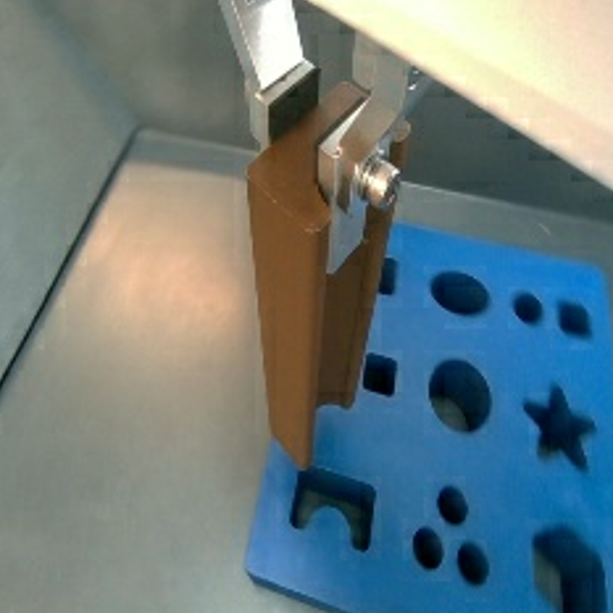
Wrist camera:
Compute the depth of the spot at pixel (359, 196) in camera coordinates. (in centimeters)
11.4 cm
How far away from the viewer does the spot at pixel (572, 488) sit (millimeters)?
268 mm
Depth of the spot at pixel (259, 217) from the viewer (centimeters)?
12.9 cm
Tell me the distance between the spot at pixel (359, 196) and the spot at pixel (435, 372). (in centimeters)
21.9 cm
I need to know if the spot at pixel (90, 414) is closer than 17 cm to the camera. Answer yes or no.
no
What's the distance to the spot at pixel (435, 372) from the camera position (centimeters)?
30.9 cm
